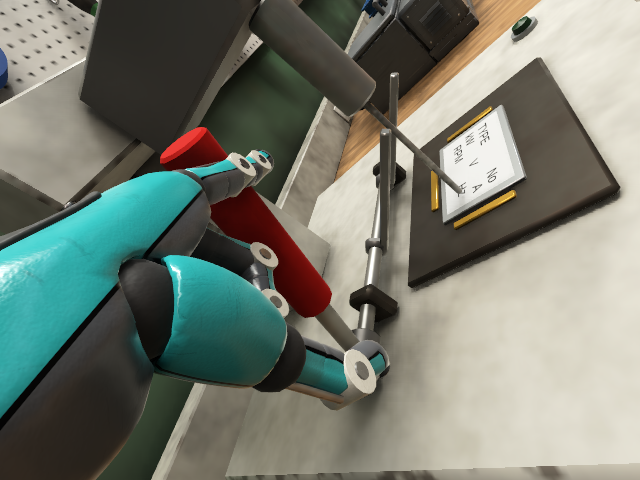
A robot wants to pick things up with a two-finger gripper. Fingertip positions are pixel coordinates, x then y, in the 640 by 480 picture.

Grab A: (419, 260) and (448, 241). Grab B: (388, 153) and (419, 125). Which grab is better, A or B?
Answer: B

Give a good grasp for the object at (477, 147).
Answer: [[380, 151], [432, 109]]

